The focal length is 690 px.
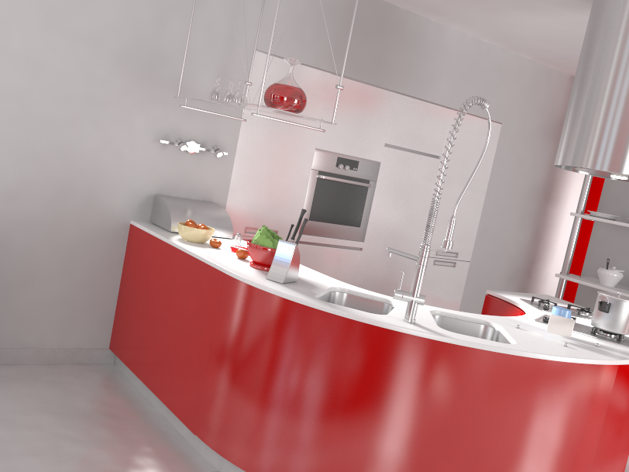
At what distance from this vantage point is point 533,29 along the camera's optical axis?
475cm

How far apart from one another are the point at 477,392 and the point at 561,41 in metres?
3.25

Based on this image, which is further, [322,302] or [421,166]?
[421,166]

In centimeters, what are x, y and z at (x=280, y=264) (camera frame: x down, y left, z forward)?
(13, 15, 303)

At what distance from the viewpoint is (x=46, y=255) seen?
12.4 ft

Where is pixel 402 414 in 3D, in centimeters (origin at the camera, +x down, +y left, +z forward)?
(68, -34, 263)

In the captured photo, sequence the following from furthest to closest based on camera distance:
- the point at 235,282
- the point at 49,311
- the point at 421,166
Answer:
the point at 421,166 → the point at 49,311 → the point at 235,282

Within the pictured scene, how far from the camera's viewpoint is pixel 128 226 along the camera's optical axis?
403 cm

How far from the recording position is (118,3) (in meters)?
3.73

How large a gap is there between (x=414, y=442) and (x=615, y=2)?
2.28 metres

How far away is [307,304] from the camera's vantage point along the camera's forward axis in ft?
8.98

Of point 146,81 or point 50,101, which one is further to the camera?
point 146,81

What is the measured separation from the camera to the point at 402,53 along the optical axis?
4943 mm

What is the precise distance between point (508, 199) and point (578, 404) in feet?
11.1

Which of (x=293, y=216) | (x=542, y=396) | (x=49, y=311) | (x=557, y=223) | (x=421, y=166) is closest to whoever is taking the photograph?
(x=542, y=396)

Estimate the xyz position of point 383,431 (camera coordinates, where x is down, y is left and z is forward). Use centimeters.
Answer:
(75, -27, 265)

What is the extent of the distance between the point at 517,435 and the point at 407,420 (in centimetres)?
43

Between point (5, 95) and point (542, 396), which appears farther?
point (5, 95)

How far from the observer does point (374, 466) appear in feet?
8.74

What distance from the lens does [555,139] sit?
20.1ft

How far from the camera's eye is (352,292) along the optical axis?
319 cm

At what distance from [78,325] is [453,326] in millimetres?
2181

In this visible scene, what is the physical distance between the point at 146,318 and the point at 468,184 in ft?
6.26
